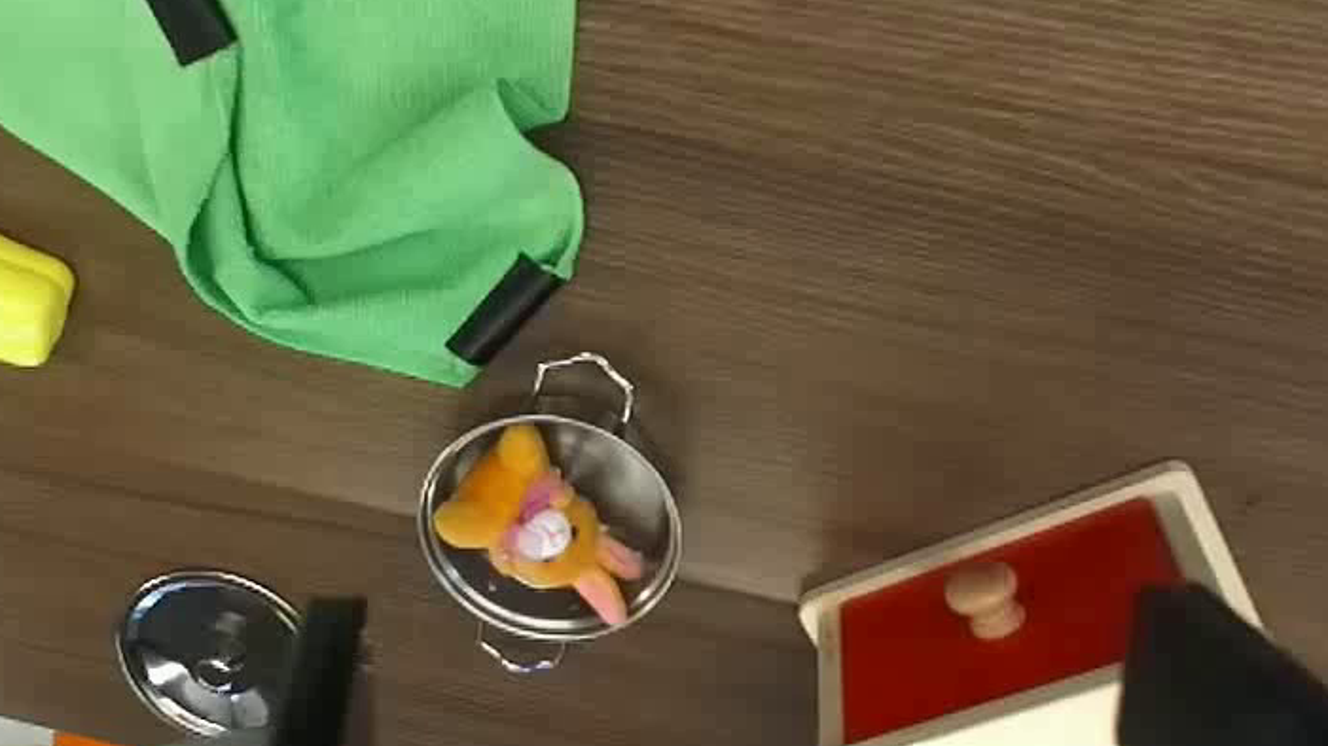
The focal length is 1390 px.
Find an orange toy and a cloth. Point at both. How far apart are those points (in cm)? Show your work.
Orange toy: pixel (514, 512), depth: about 52.6 cm
Cloth: pixel (321, 158), depth: about 49.9 cm
Offset across the image: about 14.5 cm
Depth offset = 52.6 - 49.9 = 2.7 cm
Total distance = sqrt(offset across the image^2 + depth offset^2) = sqrt(14.5^2 + 2.7^2) = 14.7 cm
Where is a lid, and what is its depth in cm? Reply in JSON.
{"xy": [211, 625], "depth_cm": 62.1}
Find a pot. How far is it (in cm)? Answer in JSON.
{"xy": [582, 417], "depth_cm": 52.9}
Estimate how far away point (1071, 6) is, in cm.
42.7
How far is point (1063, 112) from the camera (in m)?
0.444
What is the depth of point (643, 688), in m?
0.592
